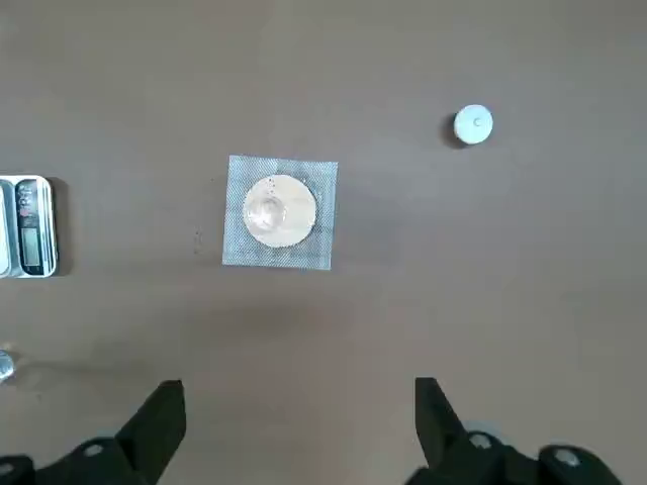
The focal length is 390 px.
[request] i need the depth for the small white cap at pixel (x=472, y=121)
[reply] About 20.9 in
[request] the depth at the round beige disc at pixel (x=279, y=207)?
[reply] About 17.5 in
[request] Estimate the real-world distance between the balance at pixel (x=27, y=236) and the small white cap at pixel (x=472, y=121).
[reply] About 25.7 in
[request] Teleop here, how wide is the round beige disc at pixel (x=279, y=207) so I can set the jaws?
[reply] About 3.2 in
